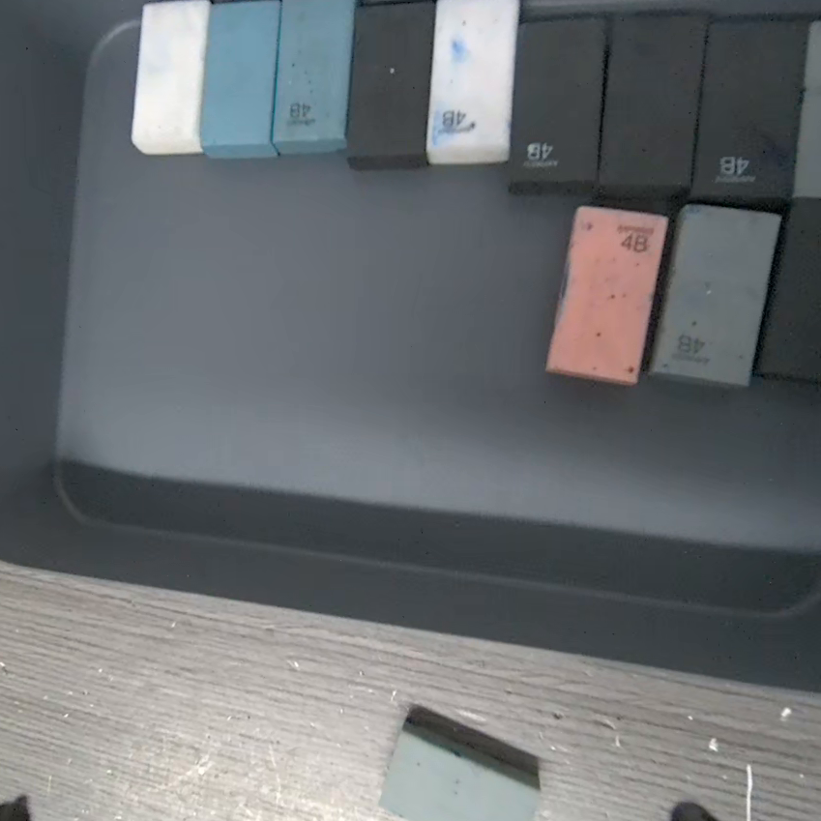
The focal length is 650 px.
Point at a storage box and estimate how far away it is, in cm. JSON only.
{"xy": [7, 281], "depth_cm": 21.2}
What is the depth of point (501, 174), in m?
0.20
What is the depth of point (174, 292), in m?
0.23
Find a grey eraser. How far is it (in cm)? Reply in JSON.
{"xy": [458, 798], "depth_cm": 19.9}
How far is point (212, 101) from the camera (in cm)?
21.1
